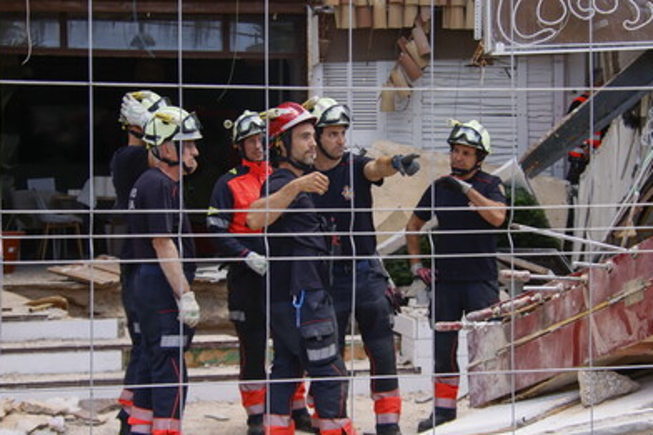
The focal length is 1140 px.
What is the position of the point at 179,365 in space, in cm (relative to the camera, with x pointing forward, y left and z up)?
(557, 72, -72)

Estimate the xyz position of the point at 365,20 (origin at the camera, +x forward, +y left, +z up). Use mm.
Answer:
(10475, -357, 1790)

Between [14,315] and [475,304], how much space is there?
11.5ft

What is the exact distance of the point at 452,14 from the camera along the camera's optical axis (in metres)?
10.6

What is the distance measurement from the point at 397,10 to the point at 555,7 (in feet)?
6.76

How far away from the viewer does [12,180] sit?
12.9m

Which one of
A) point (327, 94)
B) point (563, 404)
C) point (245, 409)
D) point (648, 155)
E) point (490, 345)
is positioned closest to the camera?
point (563, 404)

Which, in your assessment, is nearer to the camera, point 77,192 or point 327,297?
point 327,297

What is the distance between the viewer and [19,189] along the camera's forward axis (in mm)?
13123

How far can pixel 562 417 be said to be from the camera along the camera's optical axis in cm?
464

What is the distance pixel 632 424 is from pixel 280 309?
219cm

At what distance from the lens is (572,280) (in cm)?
509

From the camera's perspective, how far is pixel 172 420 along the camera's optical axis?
571 cm

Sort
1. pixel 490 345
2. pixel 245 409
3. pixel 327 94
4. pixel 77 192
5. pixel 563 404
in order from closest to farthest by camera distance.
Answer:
pixel 563 404 < pixel 490 345 < pixel 245 409 < pixel 327 94 < pixel 77 192

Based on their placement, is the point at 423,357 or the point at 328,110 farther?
the point at 423,357

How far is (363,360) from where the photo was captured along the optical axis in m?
8.58

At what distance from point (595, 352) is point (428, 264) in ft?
9.21

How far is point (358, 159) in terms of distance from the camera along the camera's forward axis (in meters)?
6.42

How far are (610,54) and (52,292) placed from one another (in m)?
5.16

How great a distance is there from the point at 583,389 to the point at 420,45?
6.31 m

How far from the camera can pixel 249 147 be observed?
21.8 feet

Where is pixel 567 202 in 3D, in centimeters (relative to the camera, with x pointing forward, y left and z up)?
(1069, -226, 14)

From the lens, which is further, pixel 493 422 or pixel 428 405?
pixel 428 405
